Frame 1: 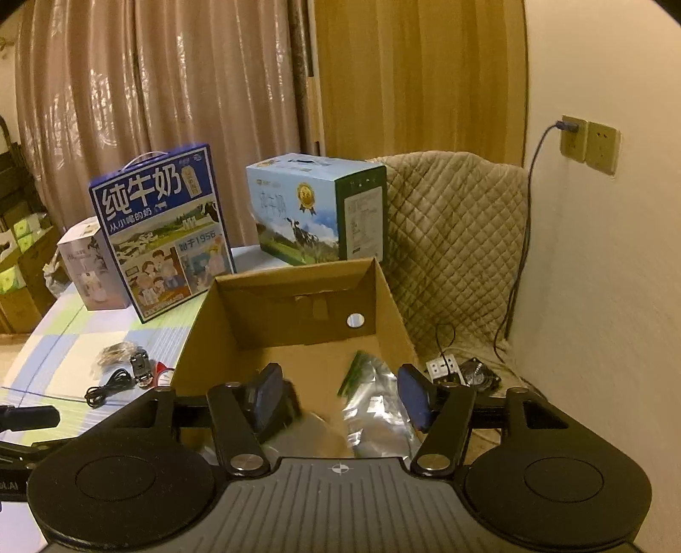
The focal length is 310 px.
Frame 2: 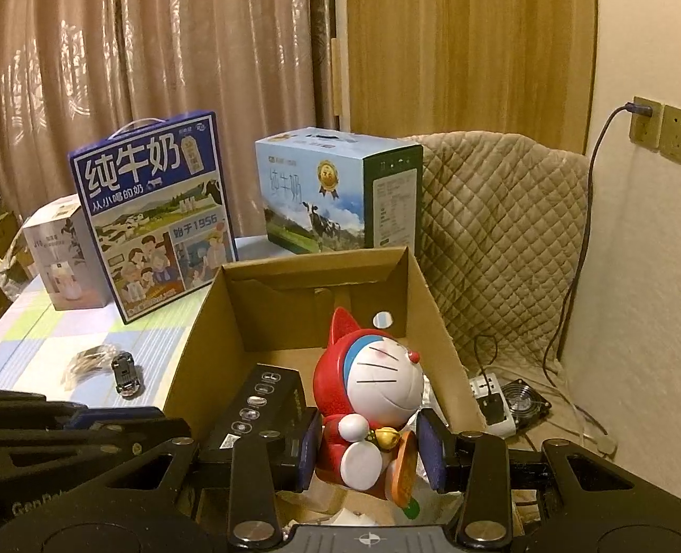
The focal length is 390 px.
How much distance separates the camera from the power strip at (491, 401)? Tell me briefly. Close to 681 millimeters.
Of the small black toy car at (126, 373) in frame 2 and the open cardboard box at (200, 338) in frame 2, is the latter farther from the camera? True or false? False
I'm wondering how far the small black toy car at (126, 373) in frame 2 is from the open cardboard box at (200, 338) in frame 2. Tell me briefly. Close to 193 millimeters.
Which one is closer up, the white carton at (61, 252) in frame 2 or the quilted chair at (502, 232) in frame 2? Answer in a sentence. The white carton is nearer the lens.
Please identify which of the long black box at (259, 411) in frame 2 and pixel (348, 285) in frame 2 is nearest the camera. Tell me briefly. Closer: the long black box at (259, 411) in frame 2
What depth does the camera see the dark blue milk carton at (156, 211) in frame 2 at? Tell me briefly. About 542 millimeters.
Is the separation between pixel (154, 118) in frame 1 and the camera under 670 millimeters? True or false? False
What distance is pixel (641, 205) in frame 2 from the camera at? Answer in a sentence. It's about 560 millimeters away.
